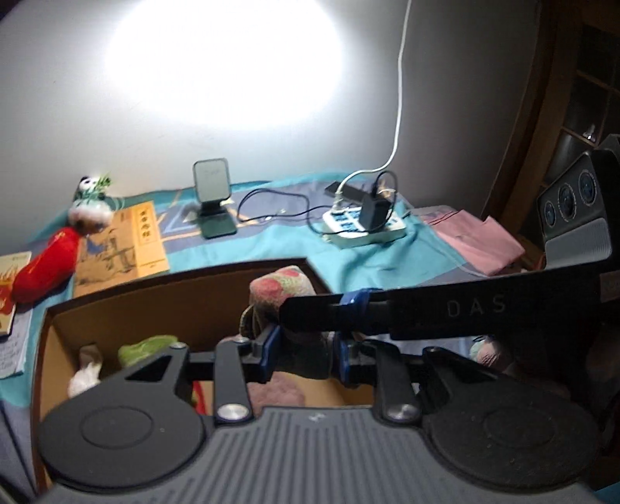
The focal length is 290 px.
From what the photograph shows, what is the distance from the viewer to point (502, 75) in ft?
2.784

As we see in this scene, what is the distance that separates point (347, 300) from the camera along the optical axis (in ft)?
0.404

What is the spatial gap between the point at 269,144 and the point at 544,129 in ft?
4.590

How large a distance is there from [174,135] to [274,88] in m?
0.238

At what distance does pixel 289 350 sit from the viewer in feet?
0.449

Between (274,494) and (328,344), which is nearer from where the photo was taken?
(274,494)

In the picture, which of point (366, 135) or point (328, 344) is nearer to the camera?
point (328, 344)

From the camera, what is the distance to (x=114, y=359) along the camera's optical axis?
0.272 meters

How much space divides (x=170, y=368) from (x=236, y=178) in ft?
2.064

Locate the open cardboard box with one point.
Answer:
(155, 299)

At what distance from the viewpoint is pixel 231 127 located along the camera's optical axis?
1.846ft

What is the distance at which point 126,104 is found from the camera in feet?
1.329

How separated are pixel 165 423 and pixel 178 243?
49.0 centimetres

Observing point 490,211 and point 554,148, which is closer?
point 554,148

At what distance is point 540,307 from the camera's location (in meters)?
0.071

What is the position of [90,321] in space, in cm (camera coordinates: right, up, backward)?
(-24.8, -6.9, -23.3)

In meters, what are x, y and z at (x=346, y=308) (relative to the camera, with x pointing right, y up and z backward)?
(0.011, -0.021, -0.121)

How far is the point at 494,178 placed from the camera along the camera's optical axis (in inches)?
50.51
